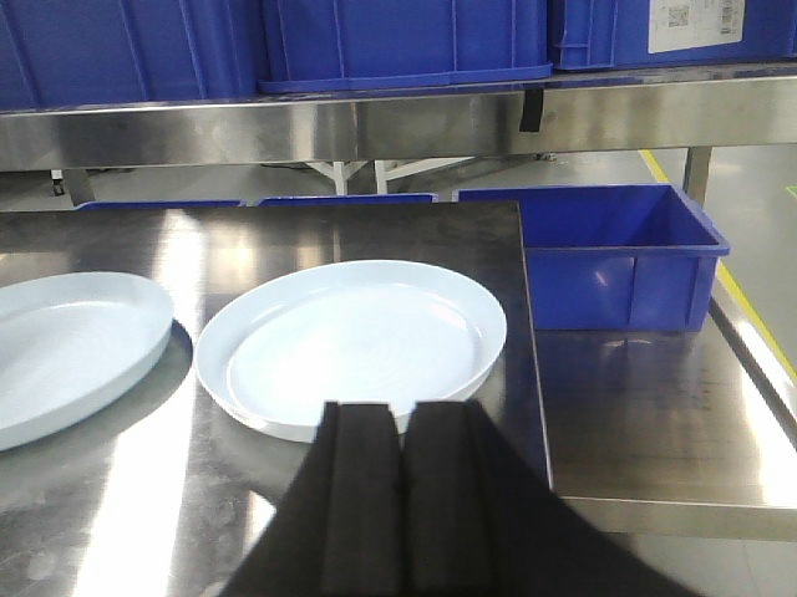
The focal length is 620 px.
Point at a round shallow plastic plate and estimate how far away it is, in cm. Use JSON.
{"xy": [400, 335], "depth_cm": 39.3}
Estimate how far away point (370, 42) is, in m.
0.723
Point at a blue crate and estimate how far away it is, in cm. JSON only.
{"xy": [620, 258], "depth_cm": 104.7}
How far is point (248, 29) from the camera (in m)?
0.705
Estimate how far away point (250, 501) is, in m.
0.279
